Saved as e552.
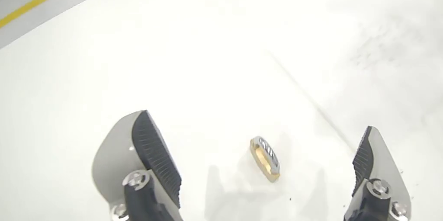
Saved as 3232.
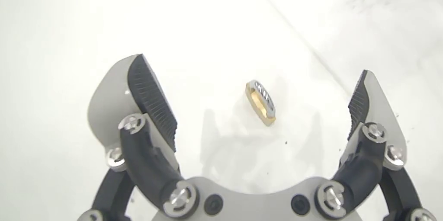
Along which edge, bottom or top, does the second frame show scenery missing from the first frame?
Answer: bottom
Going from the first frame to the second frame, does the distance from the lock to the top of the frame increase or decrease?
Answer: decrease
